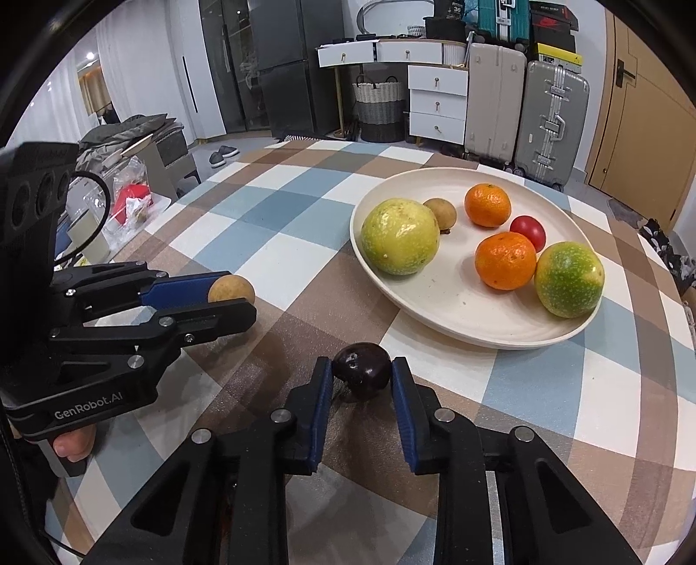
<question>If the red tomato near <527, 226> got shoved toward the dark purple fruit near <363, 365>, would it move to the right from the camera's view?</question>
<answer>no</answer>
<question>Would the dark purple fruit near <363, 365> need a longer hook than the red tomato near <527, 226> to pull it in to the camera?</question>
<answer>no</answer>
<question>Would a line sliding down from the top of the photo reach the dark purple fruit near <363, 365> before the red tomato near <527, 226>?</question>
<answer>no</answer>
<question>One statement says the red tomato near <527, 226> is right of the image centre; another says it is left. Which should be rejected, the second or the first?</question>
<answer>the second</answer>
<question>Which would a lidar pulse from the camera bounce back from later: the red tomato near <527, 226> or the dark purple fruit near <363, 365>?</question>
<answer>the red tomato</answer>
